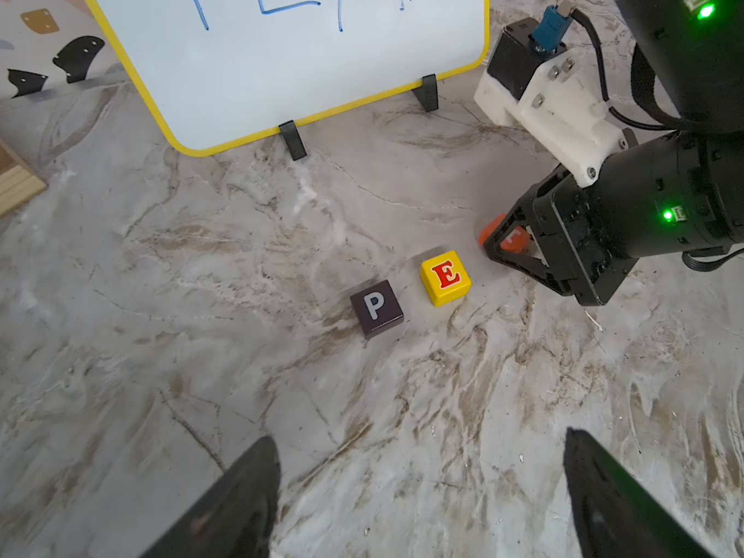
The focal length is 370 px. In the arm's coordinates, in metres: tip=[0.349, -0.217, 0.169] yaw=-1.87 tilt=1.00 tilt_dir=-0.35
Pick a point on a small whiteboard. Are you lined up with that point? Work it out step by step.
Small whiteboard: at (273, 46)
Spot straight below the gripper: (405, 465)
Gap right in the picture ≈ -0.113 m
Gap up in the picture ≈ 0.263 m
Picture right, in the arm's axes = (cos(yaw), sin(yaw)) = (cos(-1.87), sin(-1.87)) = (-0.295, -0.956)
Picture up, in the arm's axes = (-sin(yaw), cos(yaw)) = (0.956, -0.295)
Move = gap right · picture right + gap up · picture up = -0.113 · (-0.295, -0.956) + 0.263 · (0.956, -0.295) = (0.285, 0.030) m
New position = tip + move = (0.349, -0.217) + (0.285, 0.030) = (0.634, -0.187) m
Distance to move = √(0.285² + 0.030²) = 0.287 m
Lined up (within 0.02 m)? 0.287 ≥ 0.02, so no
